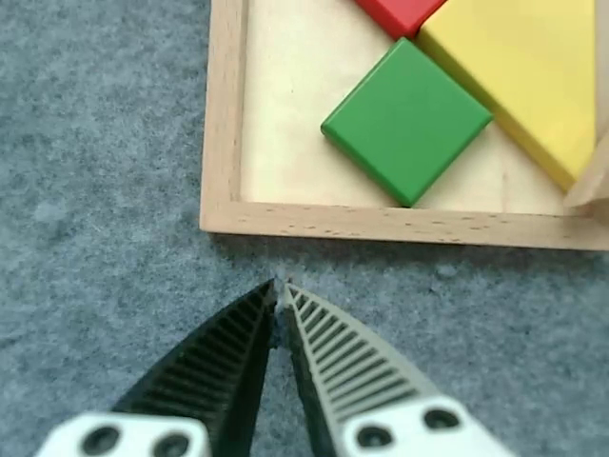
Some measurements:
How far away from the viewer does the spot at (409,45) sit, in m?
About 0.121 meters from the camera.
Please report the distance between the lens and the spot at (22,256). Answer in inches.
Somewhere near 5.4 inches.
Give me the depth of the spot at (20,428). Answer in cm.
Maybe 13.4 centimeters.
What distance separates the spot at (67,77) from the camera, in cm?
Roughly 14.0 centimeters.
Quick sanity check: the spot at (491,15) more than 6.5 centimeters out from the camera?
Yes.
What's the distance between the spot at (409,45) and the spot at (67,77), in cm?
About 10.8 centimeters, straight-line.
